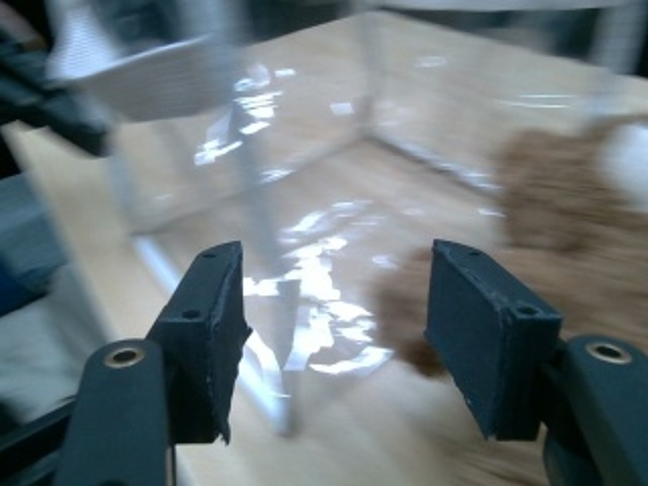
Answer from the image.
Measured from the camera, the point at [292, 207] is 35.7cm away.
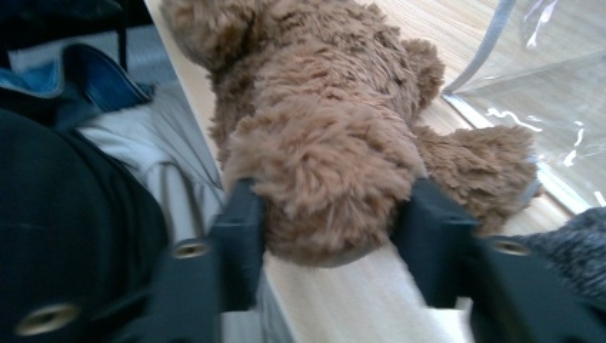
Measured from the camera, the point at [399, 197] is 8.3cm away.
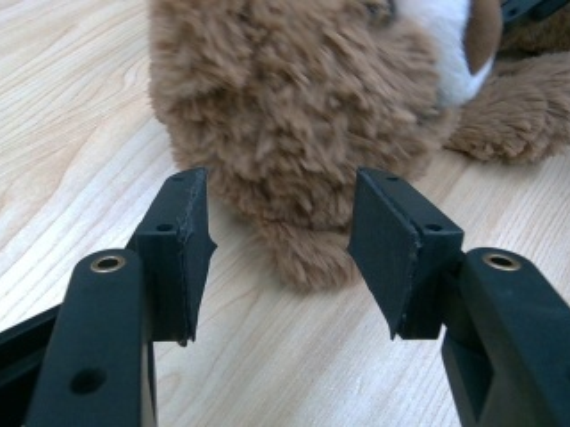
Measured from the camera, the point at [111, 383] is 4.9cm away.
